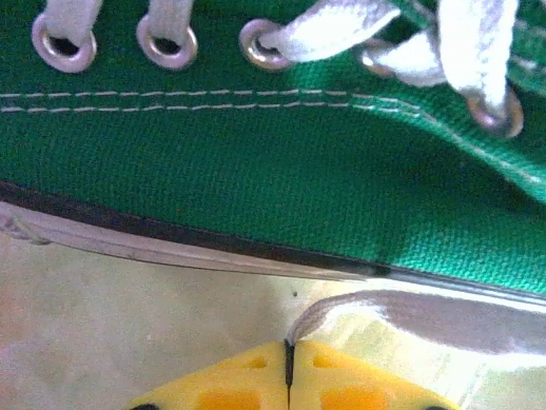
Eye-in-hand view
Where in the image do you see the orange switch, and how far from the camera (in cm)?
not visible
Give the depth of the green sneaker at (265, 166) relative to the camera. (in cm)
6.6
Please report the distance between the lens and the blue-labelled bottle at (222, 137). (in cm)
no blue-labelled bottle visible
